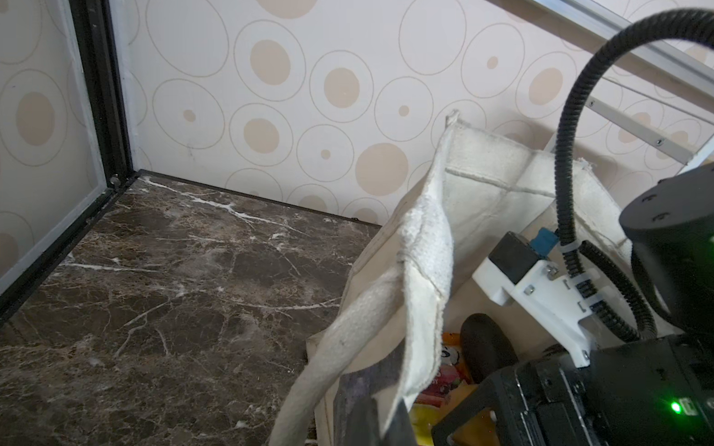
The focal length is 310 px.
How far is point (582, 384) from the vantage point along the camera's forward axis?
0.160 meters

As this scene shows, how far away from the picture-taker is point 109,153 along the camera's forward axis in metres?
0.521

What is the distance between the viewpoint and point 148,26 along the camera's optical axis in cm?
45.8

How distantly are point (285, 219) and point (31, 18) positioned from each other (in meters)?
0.357

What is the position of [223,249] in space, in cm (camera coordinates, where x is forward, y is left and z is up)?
(46.1, 19.3, -3.7)

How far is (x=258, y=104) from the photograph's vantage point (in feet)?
1.712

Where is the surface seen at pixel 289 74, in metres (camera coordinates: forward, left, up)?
(0.500, 0.103, 0.215)

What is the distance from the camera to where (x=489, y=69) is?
506 millimetres

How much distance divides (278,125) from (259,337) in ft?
1.086

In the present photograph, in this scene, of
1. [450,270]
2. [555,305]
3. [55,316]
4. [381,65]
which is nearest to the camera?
[450,270]

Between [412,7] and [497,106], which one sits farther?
[497,106]

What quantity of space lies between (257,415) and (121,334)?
6.45 inches

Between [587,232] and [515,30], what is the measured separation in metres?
0.378

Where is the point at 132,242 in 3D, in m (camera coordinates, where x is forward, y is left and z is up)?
(0.425, 0.294, -0.025)

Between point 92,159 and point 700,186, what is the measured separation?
2.262 feet

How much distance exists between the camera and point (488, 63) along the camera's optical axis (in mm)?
501

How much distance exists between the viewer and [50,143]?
42.6 cm

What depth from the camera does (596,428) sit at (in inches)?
5.87

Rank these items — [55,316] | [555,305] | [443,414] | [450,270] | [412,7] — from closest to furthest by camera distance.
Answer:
[450,270] → [555,305] → [443,414] → [55,316] → [412,7]

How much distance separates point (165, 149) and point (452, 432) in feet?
1.915

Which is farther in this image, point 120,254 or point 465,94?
point 465,94

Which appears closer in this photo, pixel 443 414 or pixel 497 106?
pixel 443 414

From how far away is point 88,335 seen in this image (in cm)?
32.4
